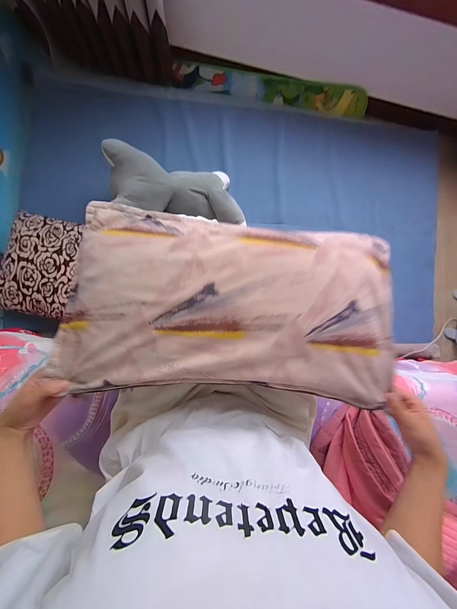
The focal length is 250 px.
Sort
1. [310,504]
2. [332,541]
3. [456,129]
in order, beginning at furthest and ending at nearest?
1. [456,129]
2. [310,504]
3. [332,541]

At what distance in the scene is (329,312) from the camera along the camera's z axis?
42.8 cm

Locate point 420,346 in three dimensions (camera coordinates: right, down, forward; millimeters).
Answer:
(950, 208, 1217)

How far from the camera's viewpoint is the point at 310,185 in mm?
1209

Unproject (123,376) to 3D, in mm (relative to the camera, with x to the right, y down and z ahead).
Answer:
(-173, 118, 404)

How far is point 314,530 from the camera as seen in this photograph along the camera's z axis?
0.245m

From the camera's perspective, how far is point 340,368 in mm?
431

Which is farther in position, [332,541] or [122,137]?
[122,137]

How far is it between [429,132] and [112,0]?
163.4 cm

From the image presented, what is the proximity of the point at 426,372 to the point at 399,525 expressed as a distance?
26.22 inches

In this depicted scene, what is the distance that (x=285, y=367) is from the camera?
0.412 metres

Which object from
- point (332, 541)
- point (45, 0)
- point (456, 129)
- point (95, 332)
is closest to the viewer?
point (332, 541)

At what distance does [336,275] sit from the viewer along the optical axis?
0.448 m

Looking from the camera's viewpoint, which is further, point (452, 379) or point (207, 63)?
point (207, 63)

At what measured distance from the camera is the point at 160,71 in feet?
3.747

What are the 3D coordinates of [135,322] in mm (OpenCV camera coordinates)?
(-152, 29, 401)

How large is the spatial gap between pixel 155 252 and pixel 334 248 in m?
0.330

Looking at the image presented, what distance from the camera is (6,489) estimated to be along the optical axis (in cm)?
38.5

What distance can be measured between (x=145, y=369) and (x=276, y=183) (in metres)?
1.092

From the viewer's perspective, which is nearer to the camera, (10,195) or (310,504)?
(310,504)

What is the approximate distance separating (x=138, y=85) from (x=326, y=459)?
167.1 centimetres

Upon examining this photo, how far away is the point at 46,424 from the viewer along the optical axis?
59.4cm

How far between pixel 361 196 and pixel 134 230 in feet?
4.070
